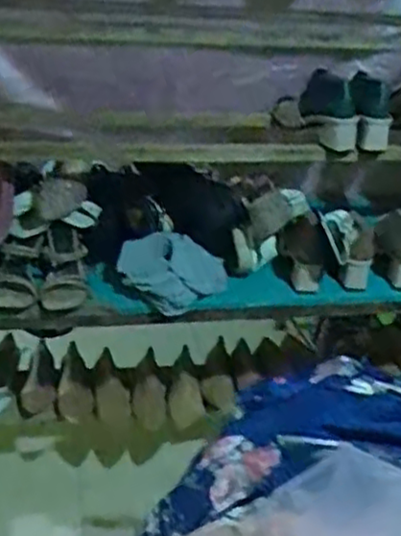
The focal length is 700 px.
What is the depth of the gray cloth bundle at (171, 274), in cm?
128.1
